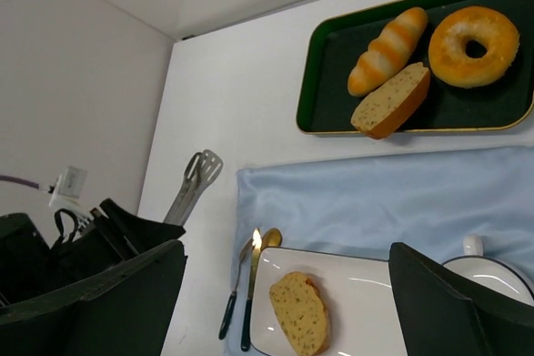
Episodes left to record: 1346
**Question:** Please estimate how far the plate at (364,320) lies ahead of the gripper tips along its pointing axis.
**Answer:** 3.6 inches more.

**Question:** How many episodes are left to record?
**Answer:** There are 1346 episodes left to record.

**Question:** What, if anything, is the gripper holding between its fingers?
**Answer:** The gripper is not holding anything.

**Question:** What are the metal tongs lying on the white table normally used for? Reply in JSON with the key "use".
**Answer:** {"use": "gripping and serving food"}

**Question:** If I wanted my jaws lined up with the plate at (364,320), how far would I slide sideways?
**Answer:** Roughly 3.4 inches right for the plate at (364,320).

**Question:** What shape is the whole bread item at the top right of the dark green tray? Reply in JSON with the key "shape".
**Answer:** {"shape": "ring"}

